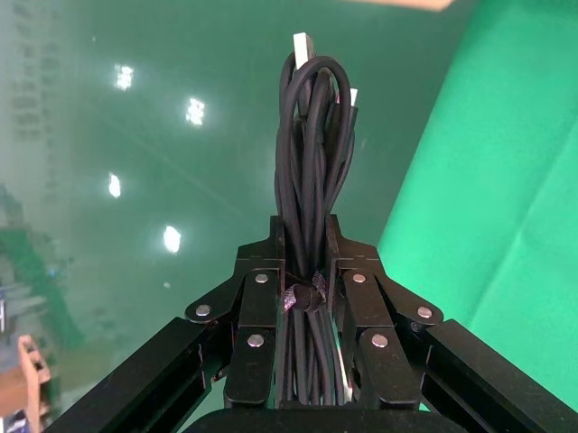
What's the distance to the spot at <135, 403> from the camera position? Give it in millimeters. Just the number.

78

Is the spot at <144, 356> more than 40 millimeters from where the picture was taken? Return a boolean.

true

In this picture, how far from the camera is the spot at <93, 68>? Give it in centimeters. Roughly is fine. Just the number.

78

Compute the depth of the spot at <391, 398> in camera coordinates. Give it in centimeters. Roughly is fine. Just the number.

8

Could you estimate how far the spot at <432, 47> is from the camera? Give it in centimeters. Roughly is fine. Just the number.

37

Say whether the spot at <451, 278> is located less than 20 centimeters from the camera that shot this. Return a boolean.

false

